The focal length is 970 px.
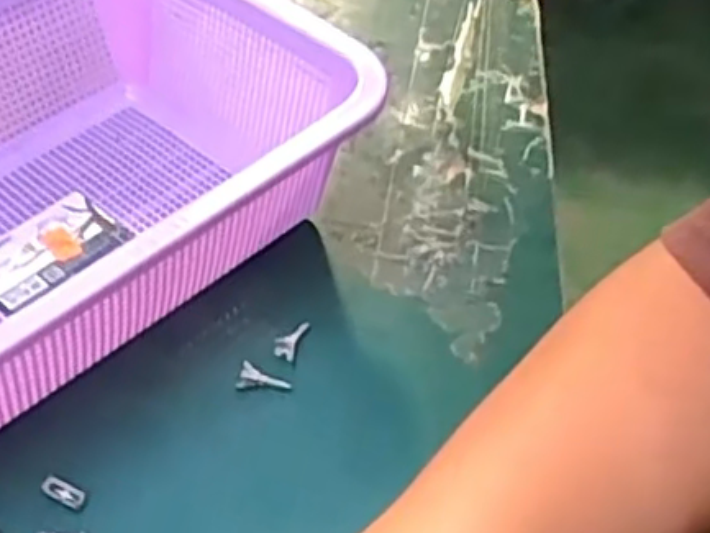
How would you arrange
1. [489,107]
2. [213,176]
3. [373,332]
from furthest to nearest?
[489,107], [213,176], [373,332]

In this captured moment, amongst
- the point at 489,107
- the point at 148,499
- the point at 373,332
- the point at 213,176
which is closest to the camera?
the point at 148,499

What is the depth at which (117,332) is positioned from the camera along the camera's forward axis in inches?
14.82

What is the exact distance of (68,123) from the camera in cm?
49.0

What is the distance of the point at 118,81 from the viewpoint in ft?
1.628

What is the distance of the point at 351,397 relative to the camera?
0.379 m

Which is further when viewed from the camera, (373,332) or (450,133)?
(450,133)

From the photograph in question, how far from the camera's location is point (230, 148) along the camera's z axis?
19.06 inches

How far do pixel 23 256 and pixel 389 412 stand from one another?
0.579 ft

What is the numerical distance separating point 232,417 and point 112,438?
4.6 cm

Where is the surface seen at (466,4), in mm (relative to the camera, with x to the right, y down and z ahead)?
(61, -146, 577)

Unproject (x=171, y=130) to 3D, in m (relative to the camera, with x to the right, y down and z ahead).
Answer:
(-0.095, -0.069, 0.504)

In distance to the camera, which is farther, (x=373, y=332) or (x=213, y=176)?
(x=213, y=176)

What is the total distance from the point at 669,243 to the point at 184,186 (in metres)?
0.228

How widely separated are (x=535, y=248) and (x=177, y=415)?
0.586 ft

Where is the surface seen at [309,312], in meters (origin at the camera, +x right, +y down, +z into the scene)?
(-0.020, 0.020, 0.410)

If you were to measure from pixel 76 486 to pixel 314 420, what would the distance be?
0.093 metres

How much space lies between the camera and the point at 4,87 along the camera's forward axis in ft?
1.543

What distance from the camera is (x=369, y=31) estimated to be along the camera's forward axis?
555 millimetres

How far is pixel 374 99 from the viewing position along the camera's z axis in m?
0.386

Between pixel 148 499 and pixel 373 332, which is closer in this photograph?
pixel 148 499

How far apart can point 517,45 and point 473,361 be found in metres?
0.228

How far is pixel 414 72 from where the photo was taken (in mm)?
535
